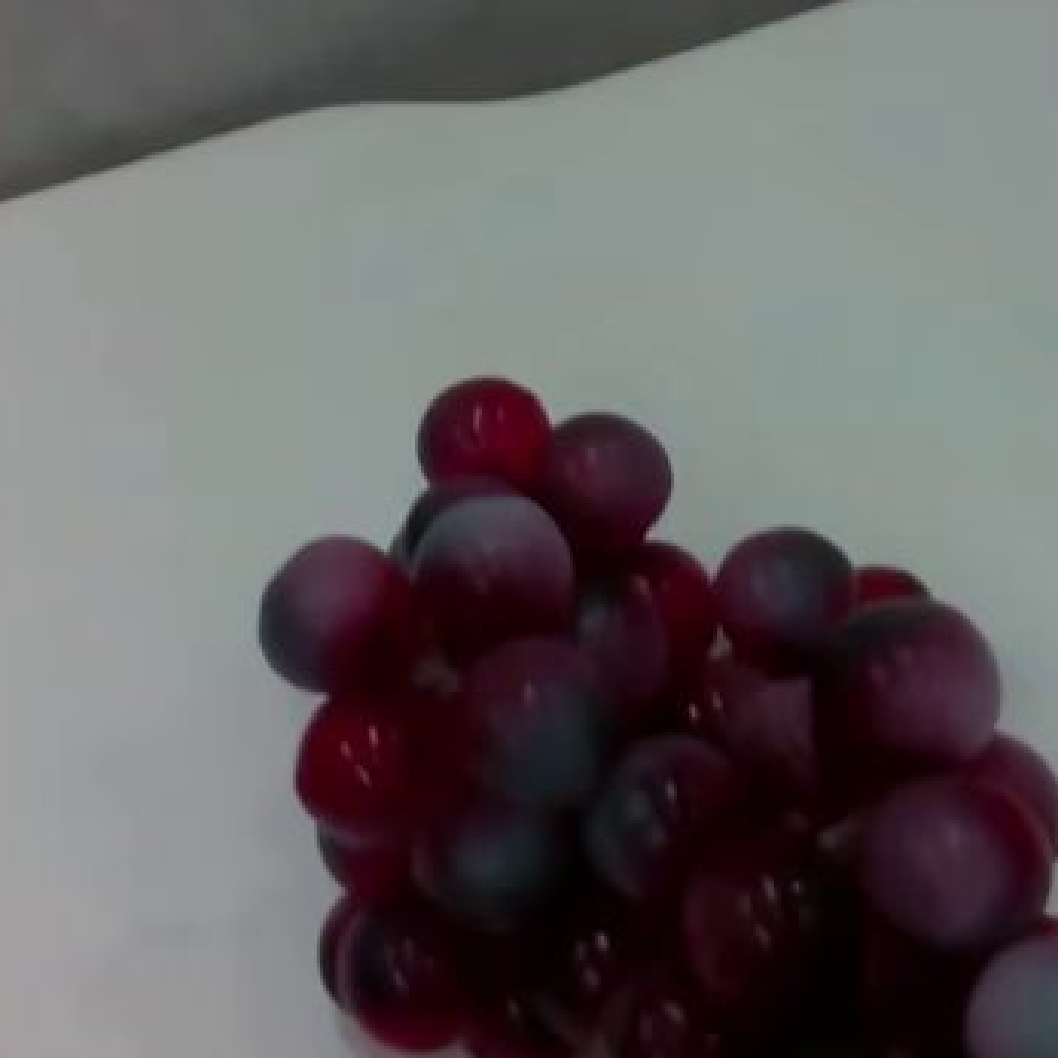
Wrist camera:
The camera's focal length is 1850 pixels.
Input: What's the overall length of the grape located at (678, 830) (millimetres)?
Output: Maybe 18 millimetres.
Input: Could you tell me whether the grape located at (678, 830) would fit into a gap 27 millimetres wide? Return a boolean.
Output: true
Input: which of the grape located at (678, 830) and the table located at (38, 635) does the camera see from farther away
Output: Probably the table.
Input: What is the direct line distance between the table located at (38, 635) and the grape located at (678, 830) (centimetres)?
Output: I'd say 13.6 centimetres.
